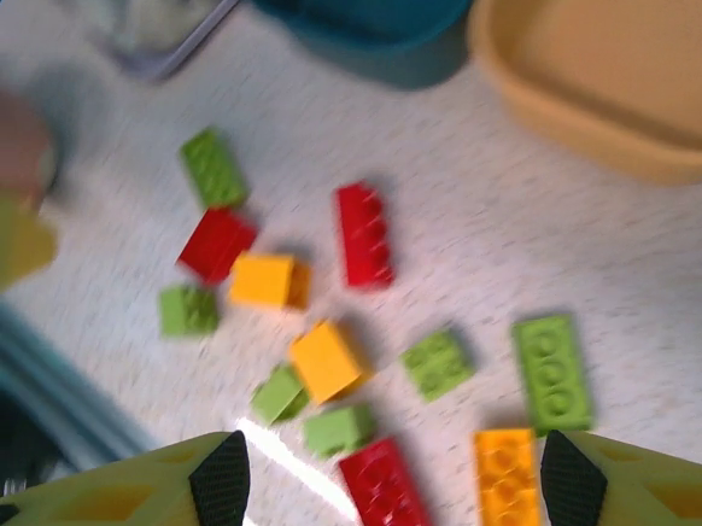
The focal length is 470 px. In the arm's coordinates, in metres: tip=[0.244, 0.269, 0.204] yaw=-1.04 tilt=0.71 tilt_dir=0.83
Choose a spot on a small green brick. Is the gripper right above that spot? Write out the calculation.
Small green brick: at (545, 344)
Spot straight below the gripper: (476, 408)
Offset right in the picture ~ 0.041 m
Offset up in the picture ~ 0.035 m
Picture right, in the arm's axes = (cos(yaw), sin(yaw)) = (cos(-1.04), sin(-1.04)) = (0.506, -0.862)
Picture up, in the arm's axes = (-sin(yaw), cos(yaw)) = (0.862, 0.506)
Move = offset right * picture right + offset up * picture up = 0.041 * (0.506, -0.862) + 0.035 * (0.862, 0.506) = (0.051, -0.018) m
New position = tip + move = (0.244, 0.269) + (0.051, -0.018) = (0.295, 0.251) m
Length of the move = sqrt(0.051**2 + (-0.018)**2) = 0.054 m
Lined up (within 0.02 m)? 0.054 >= 0.02, so no
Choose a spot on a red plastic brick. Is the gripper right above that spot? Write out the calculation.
Red plastic brick: at (381, 489)
Spot straight below the gripper: (476, 408)
Offset right in the picture ~ -0.052 m
Offset up in the picture ~ -0.044 m
Picture right, in the arm's axes = (cos(yaw), sin(yaw)) = (cos(-1.04), sin(-1.04)) = (0.506, -0.862)
Picture up, in the arm's axes = (-sin(yaw), cos(yaw)) = (0.862, 0.506)
Move = offset right * picture right + offset up * picture up = -0.052 * (0.506, -0.862) + (-0.044) * (0.862, 0.506) = (-0.064, 0.023) m
New position = tip + move = (0.244, 0.269) + (-0.064, 0.023) = (0.180, 0.292) m
Length of the move = sqrt((-0.064)**2 + 0.023**2) = 0.068 m
Lined up (within 0.02 m)? 0.068 >= 0.02, so no
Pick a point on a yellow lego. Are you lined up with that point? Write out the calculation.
Yellow lego: at (267, 280)
Spot straight below the gripper: (476, 408)
Offset right in the picture ~ -0.122 m
Offset up in the picture ~ 0.077 m
Picture right, in the arm's axes = (cos(yaw), sin(yaw)) = (cos(-1.04), sin(-1.04)) = (0.506, -0.862)
Picture up, in the arm's axes = (-sin(yaw), cos(yaw)) = (0.862, 0.506)
Move = offset right * picture right + offset up * picture up = -0.122 * (0.506, -0.862) + 0.077 * (0.862, 0.506) = (0.005, 0.144) m
New position = tip + move = (0.244, 0.269) + (0.005, 0.144) = (0.249, 0.413) m
Length of the move = sqrt(0.005**2 + 0.144**2) = 0.144 m
Lined up (within 0.02 m)? 0.144 >= 0.02, so no
